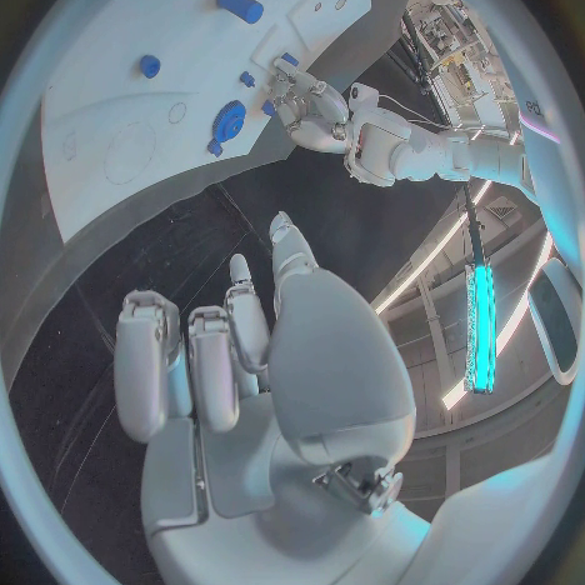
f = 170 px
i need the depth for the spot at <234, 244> approximately 870 mm
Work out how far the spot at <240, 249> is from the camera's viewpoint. approximately 884 mm
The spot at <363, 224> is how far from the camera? approximately 1079 mm
